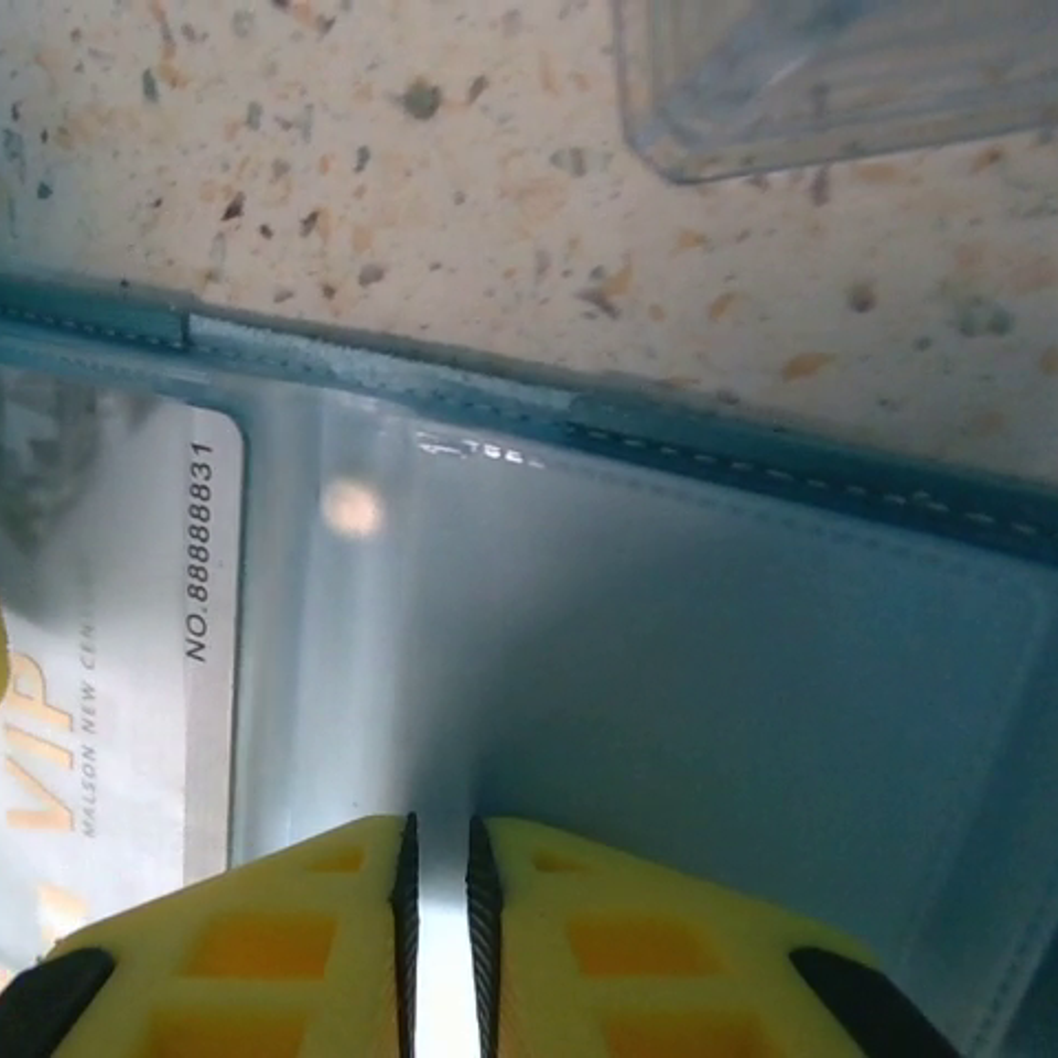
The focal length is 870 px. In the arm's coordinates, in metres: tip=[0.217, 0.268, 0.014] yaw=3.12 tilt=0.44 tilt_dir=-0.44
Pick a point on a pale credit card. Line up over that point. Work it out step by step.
Pale credit card: at (93, 497)
Where the gripper would land: (455, 844)
Gap right in the image ≈ -0.044 m
Gap up in the image ≈ 0.036 m
Image right, in the arm's axes = (cos(yaw), sin(yaw)) = (cos(3.12), sin(3.12)) = (-1.000, 0.022)
Image up, in the arm's axes = (-sin(yaw), cos(yaw)) = (-0.022, -1.000)
Move = gap right · image right + gap up · image up = -0.044 · (-1.000, 0.022) + 0.036 · (-0.022, -1.000) = (0.043, -0.037) m
Goal = tip + move = (0.217, 0.268) + (0.043, -0.037) = (0.260, 0.231) m
Length of the move = √(0.043² + (-0.037)²) = 0.057 m
Already lined up (within 0.02 m)? 0.057 ≥ 0.02, so no
